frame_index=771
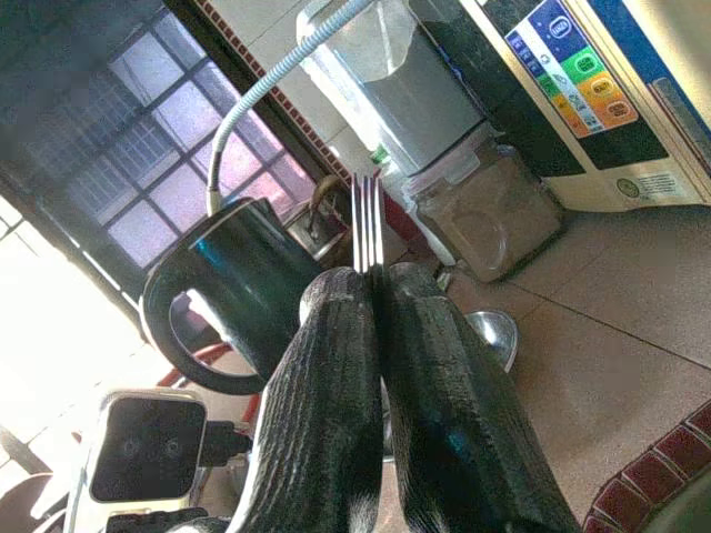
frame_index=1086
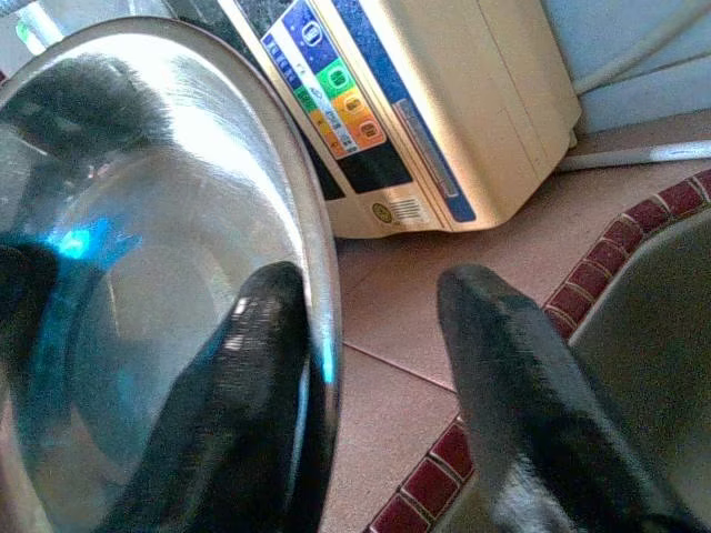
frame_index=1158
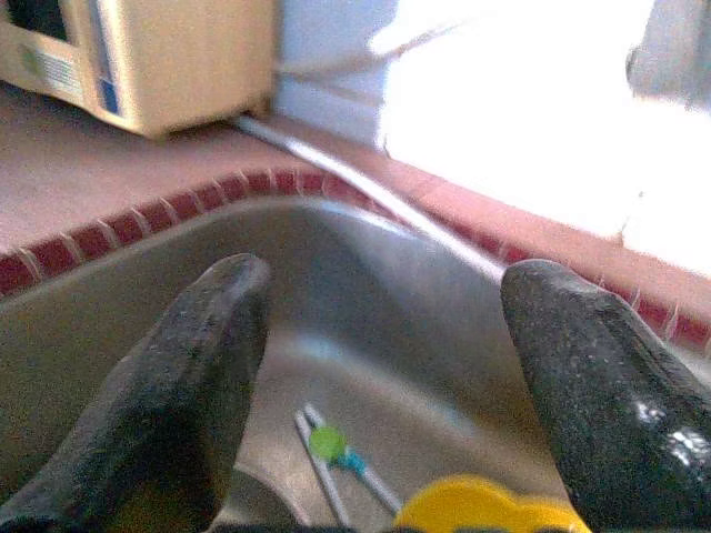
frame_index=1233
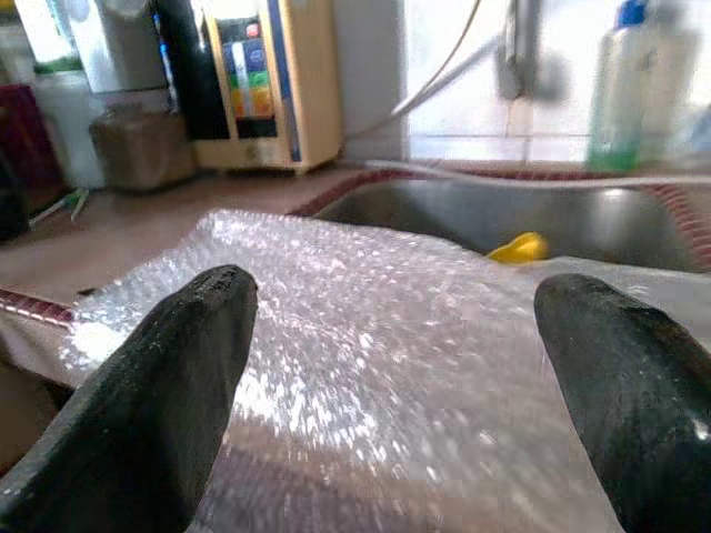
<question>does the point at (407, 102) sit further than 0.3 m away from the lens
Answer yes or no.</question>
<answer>Yes</answer>
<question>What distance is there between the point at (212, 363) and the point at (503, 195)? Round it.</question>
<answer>0.60 m</answer>
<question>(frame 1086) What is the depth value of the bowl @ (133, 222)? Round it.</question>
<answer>0.15 m</answer>
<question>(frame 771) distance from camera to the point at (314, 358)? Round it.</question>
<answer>0.06 m</answer>
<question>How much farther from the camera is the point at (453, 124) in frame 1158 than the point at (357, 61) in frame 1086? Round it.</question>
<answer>0.08 m</answer>
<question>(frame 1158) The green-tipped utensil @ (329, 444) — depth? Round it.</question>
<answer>0.30 m</answer>
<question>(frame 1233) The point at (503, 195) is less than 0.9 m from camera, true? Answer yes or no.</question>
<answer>Yes</answer>
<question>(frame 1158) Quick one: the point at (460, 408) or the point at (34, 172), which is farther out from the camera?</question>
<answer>The point at (460, 408)</answer>
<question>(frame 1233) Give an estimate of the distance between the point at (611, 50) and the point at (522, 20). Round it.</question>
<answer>0.13 m</answer>
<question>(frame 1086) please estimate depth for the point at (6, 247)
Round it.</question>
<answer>0.15 m</answer>
